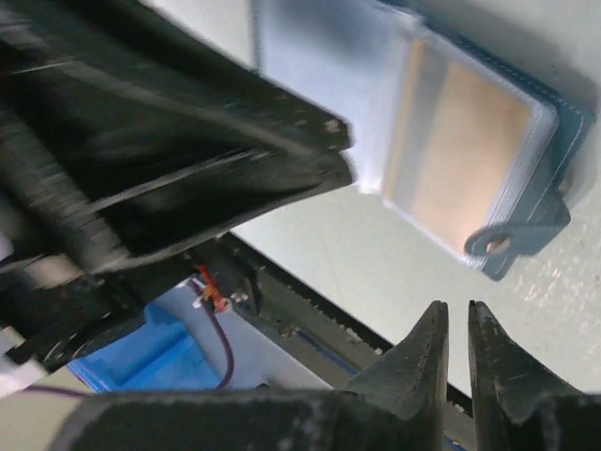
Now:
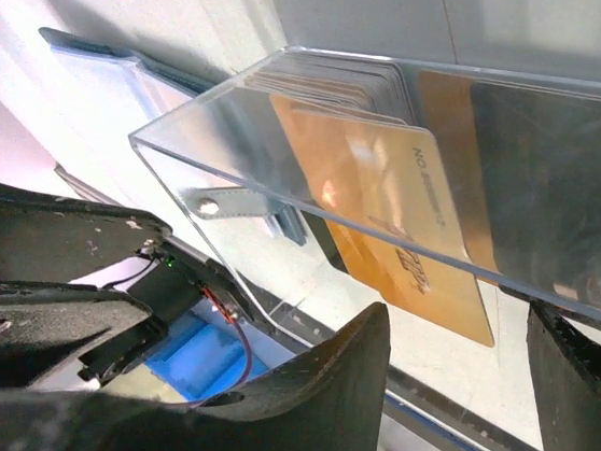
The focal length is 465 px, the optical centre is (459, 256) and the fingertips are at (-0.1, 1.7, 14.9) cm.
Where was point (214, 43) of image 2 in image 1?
out of view
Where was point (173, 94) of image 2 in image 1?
[487, 78]
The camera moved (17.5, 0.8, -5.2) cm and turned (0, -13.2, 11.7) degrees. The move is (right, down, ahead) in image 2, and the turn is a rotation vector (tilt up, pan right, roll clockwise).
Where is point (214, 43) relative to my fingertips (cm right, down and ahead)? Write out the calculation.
In image 1: out of view, so can't triangulate
Depth by eye ≈ 19.0 cm
Right of the camera = (x − centre x) × depth ÷ focal length = (214 − 459) × 19.0 ÷ 465 = -10.0 cm
Down from the camera = (y − centre y) × depth ÷ focal length = (43 − 256) × 19.0 ÷ 465 = -8.7 cm
Offset = (right, down, depth) − fingertips = (-10.0, -8.7, 19.0) − (-0.1, 1.7, 14.9) = (-9.9, -10.4, 4.1) cm
Between the fingers? no
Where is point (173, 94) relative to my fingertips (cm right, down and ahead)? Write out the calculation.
In image 1: (487, 78)
Lens distortion: small
Without the rotation = (487, 78) rotated by (0, 13.2, -11.7) degrees = (558, 59)
Parallax in x = 558 − 173 = 385 px
Pixels from centre = 558 − 459 = 99 px
Depth = (focal length × move right − pixels from centre × move ahead) ÷ parallax = (465 × 17.5 − 99 × (-5.2)) ÷ 385 = (8137.5 − (-514.8)) ÷ 385 = 8652.3 ÷ 385 = 22.5 cm
Right of the camera ≈ -14.0 cm
Down from the camera ≈ -8.0 cm
Offset = (right, down, depth) − fingertips = (-14.0, -8.0, 22.5) − (-0.1, 1.7, 14.9) = (-13.9, -9.7, 7.6) cm
Between the fingers? no
